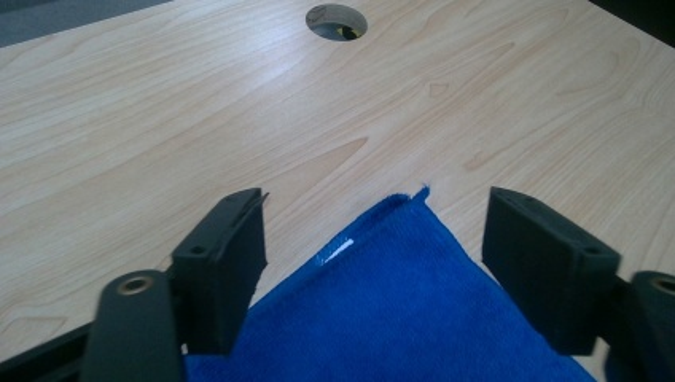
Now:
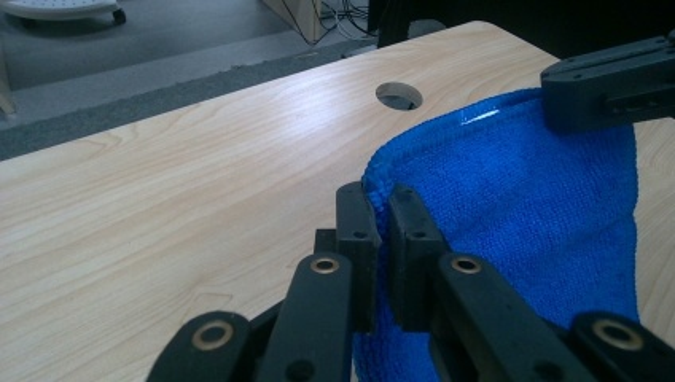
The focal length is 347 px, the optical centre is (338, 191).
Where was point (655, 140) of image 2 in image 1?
[649, 74]
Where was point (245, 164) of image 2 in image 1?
[111, 121]
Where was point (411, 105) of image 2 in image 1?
[350, 33]
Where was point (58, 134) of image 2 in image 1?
out of view
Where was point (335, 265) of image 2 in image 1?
on the gripper
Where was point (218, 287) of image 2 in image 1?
[46, 306]
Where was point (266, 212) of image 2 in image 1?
[134, 189]
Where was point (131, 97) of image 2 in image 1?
hidden
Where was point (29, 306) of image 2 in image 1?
out of view
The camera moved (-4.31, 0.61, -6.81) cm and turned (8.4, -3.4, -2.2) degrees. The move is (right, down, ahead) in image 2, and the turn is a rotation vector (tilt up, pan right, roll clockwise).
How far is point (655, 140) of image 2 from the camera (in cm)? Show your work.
Match in image 1: (649, 74)
Lens distortion: small
Corrected for the turn = (649, 74) rotated by (-8.4, 3.4, 2.2) degrees = (679, 136)
Disparity in x = 679 − 655 = 24 px
Pixels from centre = 679 − 338 = 341 px
Depth = (focal length × move right − pixels from centre × move ahead) / disparity = (347 × (-4.31) − 341 × (-6.81)) / 24 = (-1495.57 − (-2322.21)) / 24 = 826.64 / 24 = 34.4 cm
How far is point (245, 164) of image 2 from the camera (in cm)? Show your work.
Match in image 1: (111, 121)
Lens distortion: small
Corrected for the turn = (111, 121) rotated by (-8.4, 3.4, 2.2) degrees = (145, 167)
Disparity in x = 145 − 245 = -100 px
Pixels from centre = 145 − 338 = -193 px
Depth = (focal length × move right − pixels from centre × move ahead) / disparity = (347 × (-4.31) − (-193) × (-6.81)) / (-100) = (-1495.57 − 1314.33) / (-100) = -2809.9 / (-100) = 28.1 cm
